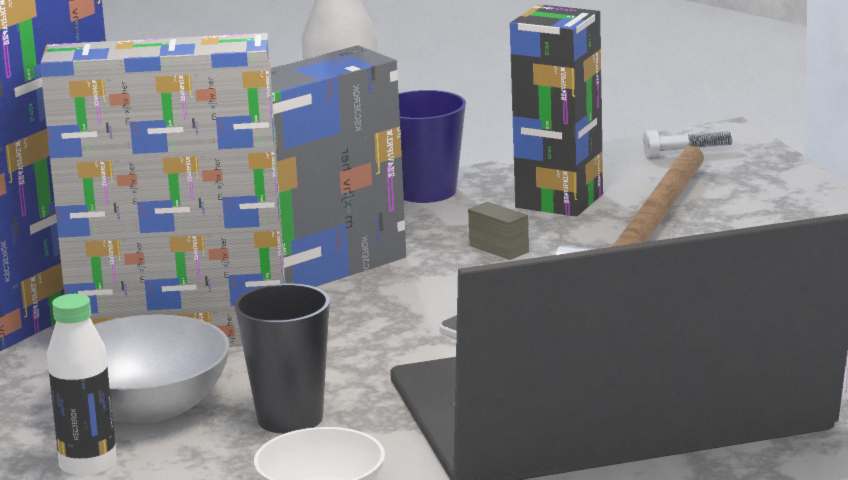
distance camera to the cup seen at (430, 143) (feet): 8.3
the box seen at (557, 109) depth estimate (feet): 8.2
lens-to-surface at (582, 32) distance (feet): 8.1
